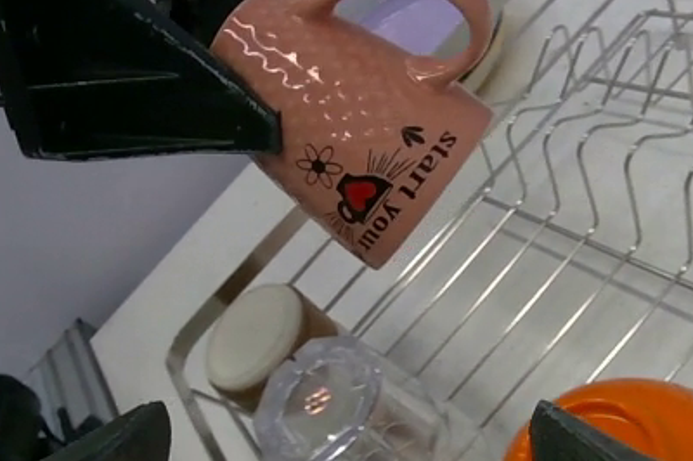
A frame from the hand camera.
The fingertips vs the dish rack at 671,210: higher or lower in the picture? In the picture, the fingertips appear lower than the dish rack at 671,210.
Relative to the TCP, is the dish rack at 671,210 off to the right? Yes.
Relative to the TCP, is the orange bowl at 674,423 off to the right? Yes.
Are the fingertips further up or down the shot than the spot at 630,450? In the shot, the fingertips appear further up.
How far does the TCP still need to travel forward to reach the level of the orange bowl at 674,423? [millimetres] Looks like 37 millimetres.
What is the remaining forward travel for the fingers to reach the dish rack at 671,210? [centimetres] 20.2 centimetres in the pointing direction.
